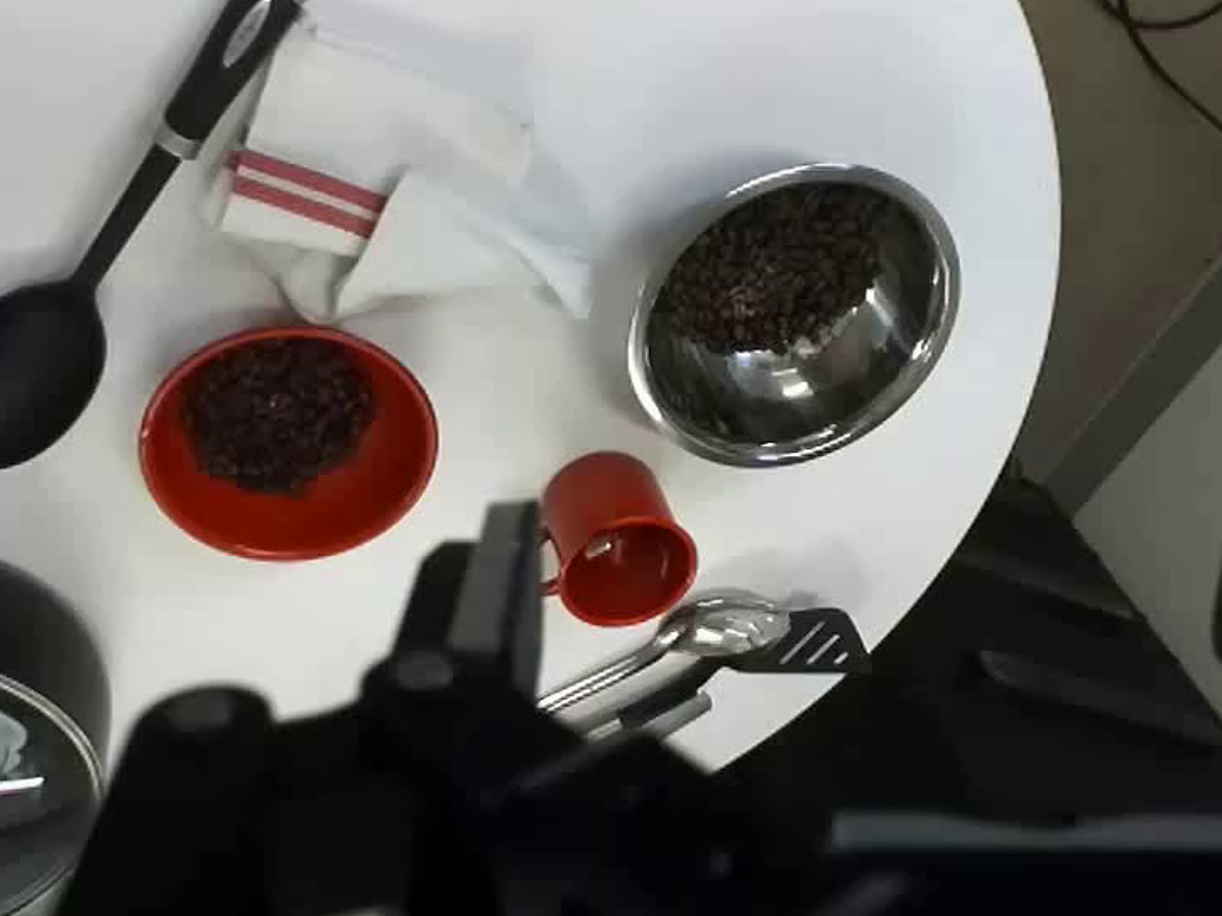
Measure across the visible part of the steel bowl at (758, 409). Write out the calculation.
Actual size: about 19.8 cm
Edge pixels: (675, 437), (919, 193)
Size in pixels = sqrt((919 - 675)^2 + (437 - 193)^2) = 345 px
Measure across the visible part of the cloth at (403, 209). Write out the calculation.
Actual size: about 19.6 cm
Edge pixels: (244, 144), (588, 285)
Size in pixels = sqrt((588 - 244)^2 + (285 - 144)^2) = 372 px
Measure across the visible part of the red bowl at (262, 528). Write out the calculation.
Actual size: about 16.4 cm
Edge pixels: (139, 443), (436, 443)
Size in pixels = 436 - 139 = 297 px
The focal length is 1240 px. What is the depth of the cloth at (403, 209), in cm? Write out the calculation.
Distance from the camera = focal length * actual size / size in pixels = 1240 * 19.6 / 372 = 65.3 cm
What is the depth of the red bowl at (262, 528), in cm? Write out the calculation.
Distance from the camera = focal length * actual size / size in pixels = 1240 * 16.4 / 297 = 68.5 cm
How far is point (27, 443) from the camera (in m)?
0.676
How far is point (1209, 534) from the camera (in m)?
1.700
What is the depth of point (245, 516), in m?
0.735
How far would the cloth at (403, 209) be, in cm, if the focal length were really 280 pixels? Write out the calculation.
Distance from the camera = focal length * actual size / size in pixels = 280 * 19.6 / 372 = 14.8 cm
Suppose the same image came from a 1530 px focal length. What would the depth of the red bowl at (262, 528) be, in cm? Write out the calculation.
Distance from the camera = focal length * actual size / size in pixels = 1530 * 16.4 / 297 = 84.5 cm
